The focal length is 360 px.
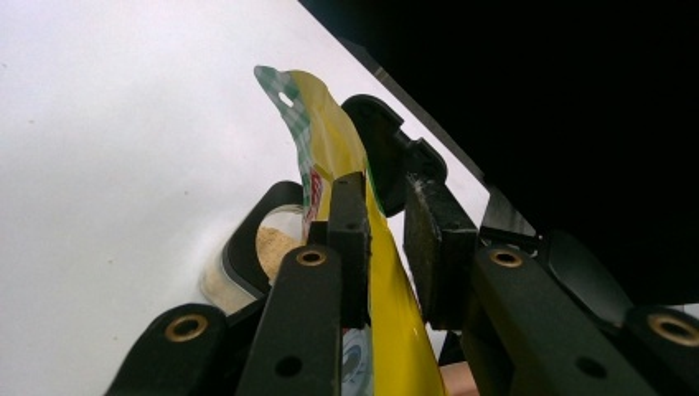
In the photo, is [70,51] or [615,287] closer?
[70,51]

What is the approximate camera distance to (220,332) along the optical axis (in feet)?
0.192

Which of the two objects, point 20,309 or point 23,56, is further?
point 23,56

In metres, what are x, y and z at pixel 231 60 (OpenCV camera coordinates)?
(-0.115, -0.135, 0.349)

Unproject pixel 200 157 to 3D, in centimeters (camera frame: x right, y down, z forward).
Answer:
(-12.3, -3.3, 29.3)

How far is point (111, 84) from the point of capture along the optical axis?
278mm

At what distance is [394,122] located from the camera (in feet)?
0.630

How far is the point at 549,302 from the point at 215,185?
0.894 feet

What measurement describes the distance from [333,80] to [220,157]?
179mm

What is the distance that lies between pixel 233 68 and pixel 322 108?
23.4 cm

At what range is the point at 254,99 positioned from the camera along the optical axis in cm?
34.5

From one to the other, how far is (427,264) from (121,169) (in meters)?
0.256

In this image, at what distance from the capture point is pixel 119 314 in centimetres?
22.4

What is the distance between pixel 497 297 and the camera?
0.064 metres

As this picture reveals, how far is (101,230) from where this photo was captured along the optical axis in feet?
0.777

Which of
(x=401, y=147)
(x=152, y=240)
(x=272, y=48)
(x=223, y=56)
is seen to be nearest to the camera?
(x=401, y=147)

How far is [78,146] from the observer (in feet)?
0.815

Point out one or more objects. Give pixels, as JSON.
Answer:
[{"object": "small clear container", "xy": [262, 254]}, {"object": "bag", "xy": [330, 155]}]
